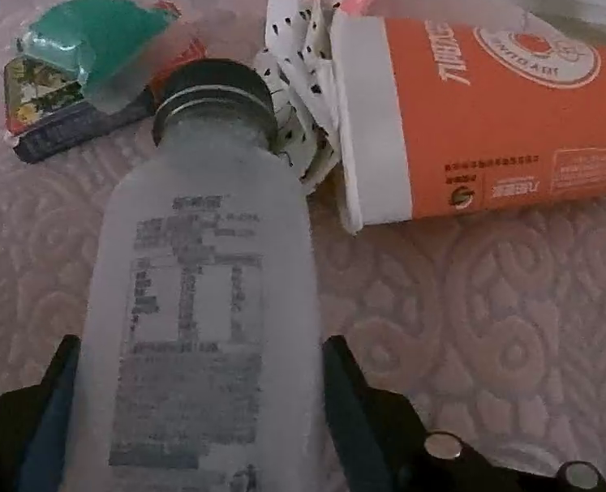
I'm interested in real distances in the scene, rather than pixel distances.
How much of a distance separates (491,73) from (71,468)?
0.15 meters

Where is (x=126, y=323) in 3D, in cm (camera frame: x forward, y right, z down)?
(9.5, -3.5, 1.6)

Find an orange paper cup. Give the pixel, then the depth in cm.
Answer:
(493, 124), 13.1 cm

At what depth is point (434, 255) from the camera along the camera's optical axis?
0.15 meters

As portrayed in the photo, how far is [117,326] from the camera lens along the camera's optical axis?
0.10 metres

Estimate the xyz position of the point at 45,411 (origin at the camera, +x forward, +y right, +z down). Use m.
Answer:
(0.079, -0.046, 0.031)

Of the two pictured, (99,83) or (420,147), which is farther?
(99,83)

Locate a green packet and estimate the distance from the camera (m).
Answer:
(96,35), 0.163 m

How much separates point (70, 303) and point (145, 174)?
58 mm

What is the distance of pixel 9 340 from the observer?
0.14m

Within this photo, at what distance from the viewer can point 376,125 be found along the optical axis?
128mm

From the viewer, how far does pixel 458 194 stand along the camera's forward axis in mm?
133

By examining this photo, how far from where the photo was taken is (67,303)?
0.14 meters

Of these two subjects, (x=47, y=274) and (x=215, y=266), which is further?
(x=47, y=274)

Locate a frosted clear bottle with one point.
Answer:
[201, 351]

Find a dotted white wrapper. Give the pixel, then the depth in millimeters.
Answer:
(298,43), 150 millimeters

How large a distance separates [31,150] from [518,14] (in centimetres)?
24.6

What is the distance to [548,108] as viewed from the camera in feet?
0.43

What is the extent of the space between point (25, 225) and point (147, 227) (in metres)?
0.09

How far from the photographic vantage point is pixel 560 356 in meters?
0.13

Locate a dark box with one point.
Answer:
[63, 108]
